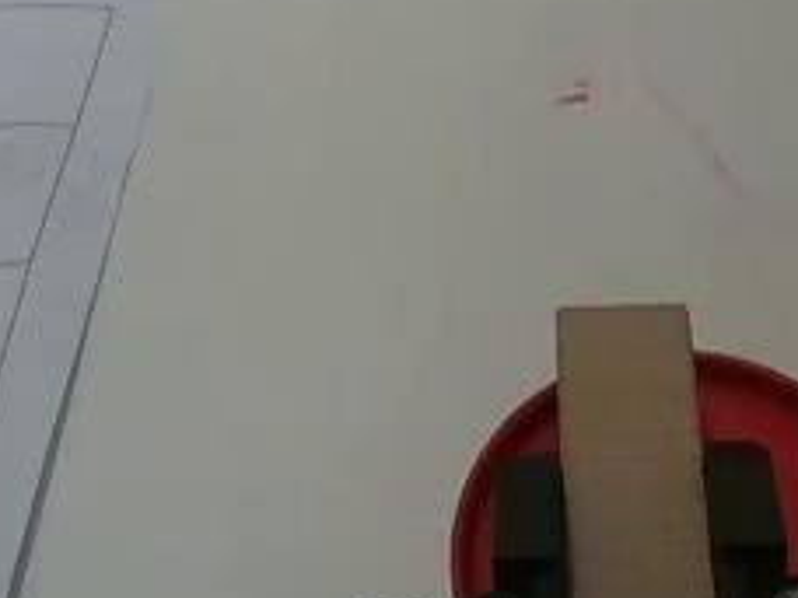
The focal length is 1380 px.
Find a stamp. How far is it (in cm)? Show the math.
Pixel: (631, 417)
Edge pixels: (563, 511), (703, 505)
Apparent size = sqrt((703 - 563)^2 + (511 - 505)^2) = 140 px
Physical size: about 1.7 cm
Distance = focal length * physical size / apparent size = 1380 * 1.7 / 140 = 16.8 cm
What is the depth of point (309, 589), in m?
0.199
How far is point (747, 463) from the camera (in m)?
0.168
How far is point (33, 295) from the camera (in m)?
0.233
